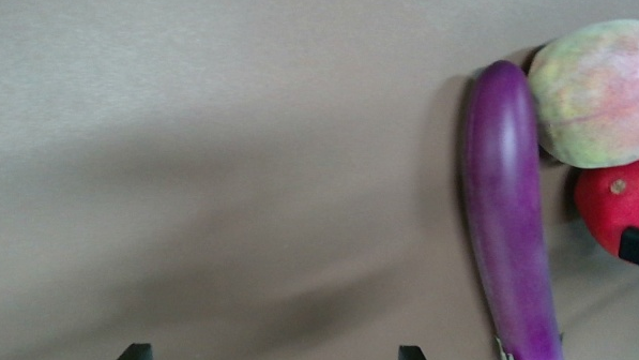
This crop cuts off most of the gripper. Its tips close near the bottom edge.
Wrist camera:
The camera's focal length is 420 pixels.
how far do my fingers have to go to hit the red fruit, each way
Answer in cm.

Shift 19.0 cm right, 5.8 cm up and 8.4 cm forward.

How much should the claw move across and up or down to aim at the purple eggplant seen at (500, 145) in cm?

Just 11.4 cm right and 8.5 cm up.

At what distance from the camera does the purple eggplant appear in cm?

I'd estimate 21.7 cm.

